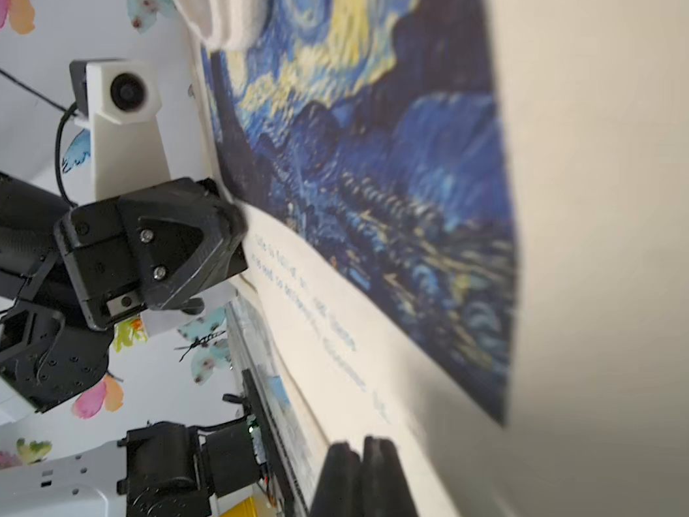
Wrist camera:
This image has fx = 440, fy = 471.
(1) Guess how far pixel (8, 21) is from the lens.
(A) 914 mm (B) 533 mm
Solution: B
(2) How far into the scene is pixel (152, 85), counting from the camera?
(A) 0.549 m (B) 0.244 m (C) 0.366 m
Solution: B
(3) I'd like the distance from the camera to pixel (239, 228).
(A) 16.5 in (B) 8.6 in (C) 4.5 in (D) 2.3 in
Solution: B
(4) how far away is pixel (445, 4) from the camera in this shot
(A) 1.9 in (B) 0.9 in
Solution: A
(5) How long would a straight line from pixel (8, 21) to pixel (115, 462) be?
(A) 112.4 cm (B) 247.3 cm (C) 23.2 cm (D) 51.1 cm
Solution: D
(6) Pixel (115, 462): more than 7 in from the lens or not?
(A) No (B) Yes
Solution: B
